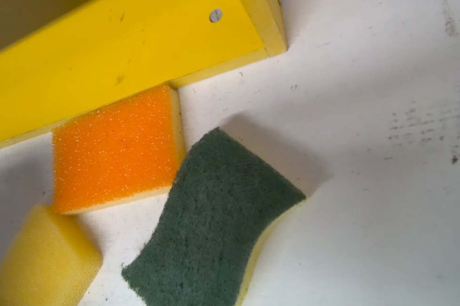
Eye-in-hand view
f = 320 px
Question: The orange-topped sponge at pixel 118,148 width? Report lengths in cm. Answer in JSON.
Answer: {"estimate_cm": 7.2}

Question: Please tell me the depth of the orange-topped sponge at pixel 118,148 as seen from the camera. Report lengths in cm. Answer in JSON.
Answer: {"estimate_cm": 23.6}

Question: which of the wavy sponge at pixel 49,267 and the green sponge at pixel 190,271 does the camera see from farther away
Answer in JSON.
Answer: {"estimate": "wavy sponge"}

